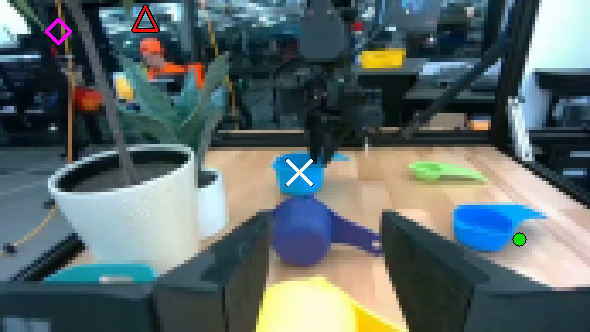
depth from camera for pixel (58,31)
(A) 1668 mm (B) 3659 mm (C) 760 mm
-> (A)
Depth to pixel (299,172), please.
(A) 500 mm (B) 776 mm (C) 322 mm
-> (A)
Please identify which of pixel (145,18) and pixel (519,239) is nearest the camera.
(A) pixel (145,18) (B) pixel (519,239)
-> (B)
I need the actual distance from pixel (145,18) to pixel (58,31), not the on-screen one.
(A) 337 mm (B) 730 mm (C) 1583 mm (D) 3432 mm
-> (C)
